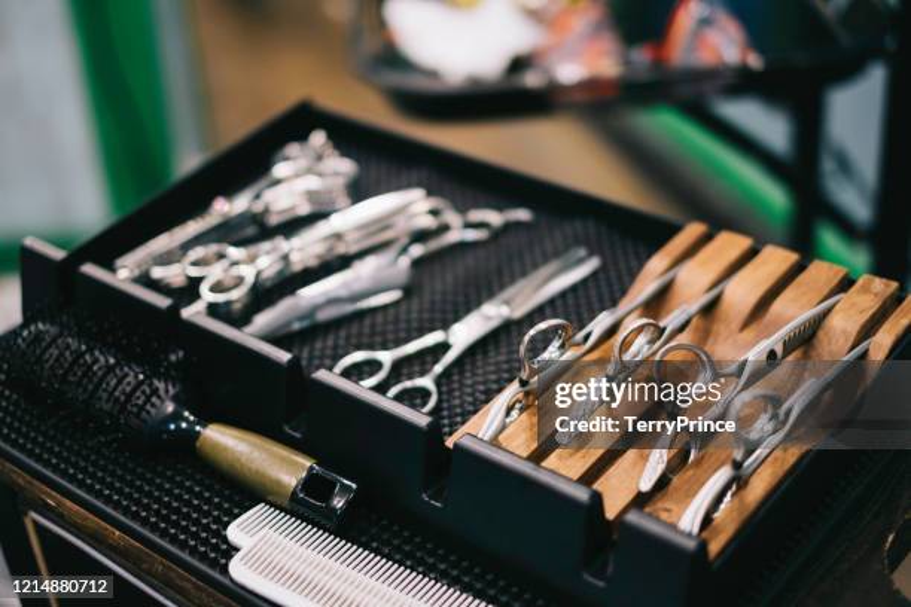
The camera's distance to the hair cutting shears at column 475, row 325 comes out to 39.5 inches.
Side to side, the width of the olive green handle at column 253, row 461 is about 1.0 inches.
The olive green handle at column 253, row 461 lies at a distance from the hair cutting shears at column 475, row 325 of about 6.4 inches.
